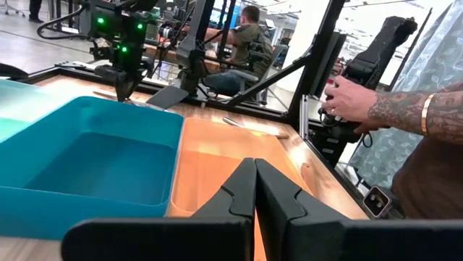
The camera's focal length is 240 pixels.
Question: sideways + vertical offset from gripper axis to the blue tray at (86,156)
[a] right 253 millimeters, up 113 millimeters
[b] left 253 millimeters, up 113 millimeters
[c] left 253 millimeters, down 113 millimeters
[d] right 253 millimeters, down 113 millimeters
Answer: c

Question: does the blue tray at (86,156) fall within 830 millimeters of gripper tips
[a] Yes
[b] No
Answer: a

